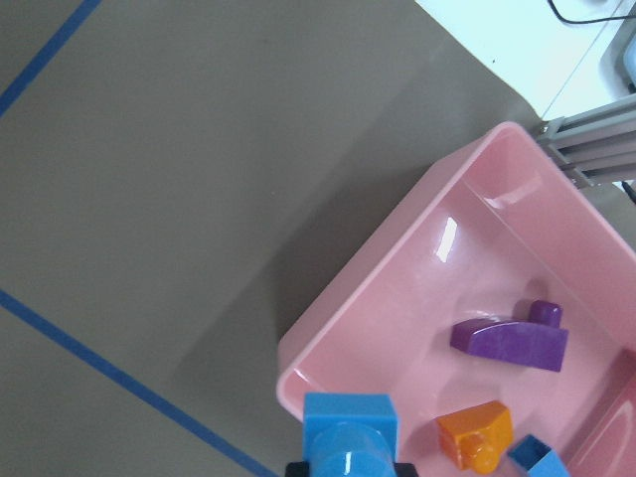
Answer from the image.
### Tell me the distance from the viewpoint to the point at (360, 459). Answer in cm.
13.2 cm

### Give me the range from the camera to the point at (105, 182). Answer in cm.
36.4 cm

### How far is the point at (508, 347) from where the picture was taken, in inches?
15.8 in

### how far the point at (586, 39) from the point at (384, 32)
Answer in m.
0.332 m

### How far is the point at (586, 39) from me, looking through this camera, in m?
0.576 m

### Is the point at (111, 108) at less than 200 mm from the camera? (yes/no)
No

